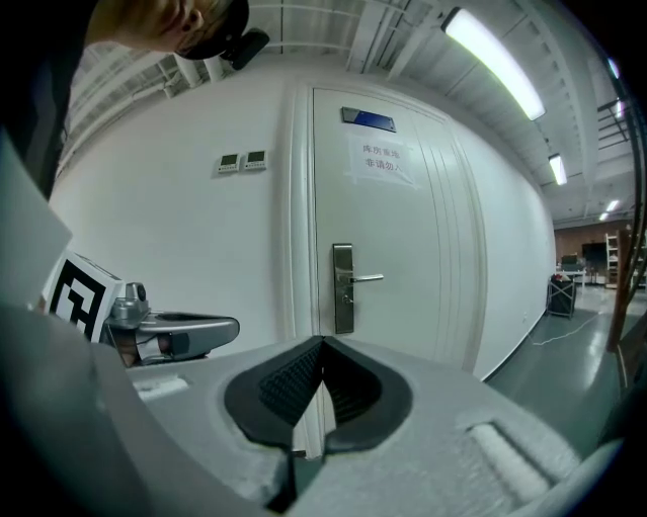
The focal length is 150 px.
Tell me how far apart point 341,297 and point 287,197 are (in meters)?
0.393

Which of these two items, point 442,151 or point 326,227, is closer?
point 326,227

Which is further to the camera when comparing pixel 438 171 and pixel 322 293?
pixel 438 171

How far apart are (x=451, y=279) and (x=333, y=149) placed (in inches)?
30.66

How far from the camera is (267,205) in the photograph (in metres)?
0.494

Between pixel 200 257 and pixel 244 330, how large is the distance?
29.7 cm

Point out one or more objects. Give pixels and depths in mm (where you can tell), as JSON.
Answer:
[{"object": "white door", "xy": [404, 264], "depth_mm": 563}, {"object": "ceiling strip", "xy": [495, 52]}]

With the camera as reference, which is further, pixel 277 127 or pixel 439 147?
pixel 439 147

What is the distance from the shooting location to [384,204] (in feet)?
1.832

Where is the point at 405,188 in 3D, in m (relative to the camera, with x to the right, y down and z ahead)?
(0.350, -0.298, 0.575)

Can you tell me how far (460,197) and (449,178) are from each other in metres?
0.118

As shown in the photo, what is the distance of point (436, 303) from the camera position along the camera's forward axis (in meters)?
0.581

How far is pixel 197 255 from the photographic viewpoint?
451 millimetres

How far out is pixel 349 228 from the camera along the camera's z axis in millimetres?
538

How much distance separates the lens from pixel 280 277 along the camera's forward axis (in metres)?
0.493

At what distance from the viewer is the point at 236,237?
0.476m

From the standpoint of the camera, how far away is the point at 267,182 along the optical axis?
1.623 ft

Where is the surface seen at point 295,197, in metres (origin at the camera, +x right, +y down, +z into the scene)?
(-0.097, -0.209, 0.501)
